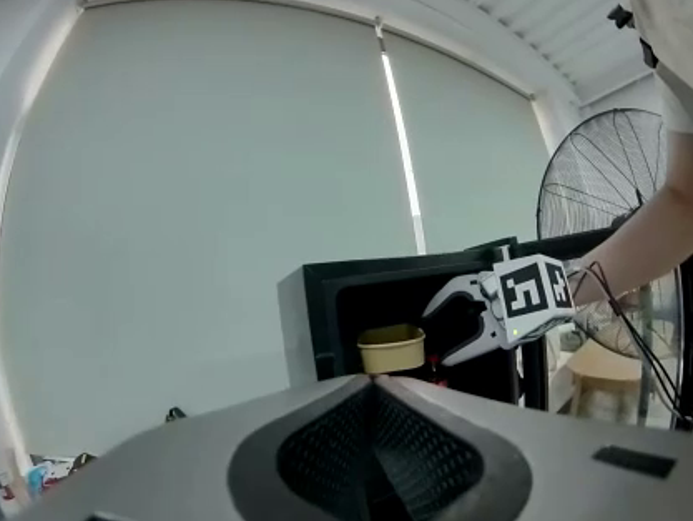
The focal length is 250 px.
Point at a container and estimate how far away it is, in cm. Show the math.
Pixel: (393, 350)
Edges: (360, 354), (423, 344)
Size in pixels = sqrt((423 - 360)^2 + (354 - 344)^2) = 64 px
True size ≈ 9.9 cm
Depth = focal length * true size / size in pixels = 250 * 9.9 / 64 = 38.7 cm
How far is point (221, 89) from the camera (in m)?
0.829
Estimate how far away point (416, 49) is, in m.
1.328
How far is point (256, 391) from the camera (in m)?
0.757
